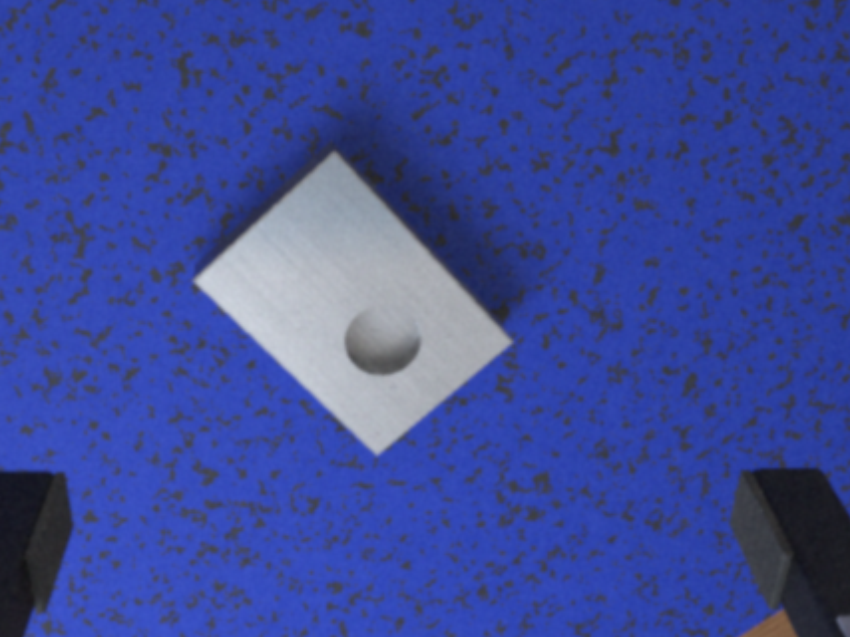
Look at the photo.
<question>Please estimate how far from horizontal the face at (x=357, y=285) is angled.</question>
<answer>0 deg</answer>
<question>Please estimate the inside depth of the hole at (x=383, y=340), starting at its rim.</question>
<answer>0.7 cm</answer>
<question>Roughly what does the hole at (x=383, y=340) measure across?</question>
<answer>2.0 cm</answer>
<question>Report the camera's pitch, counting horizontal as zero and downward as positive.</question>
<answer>66 deg</answer>
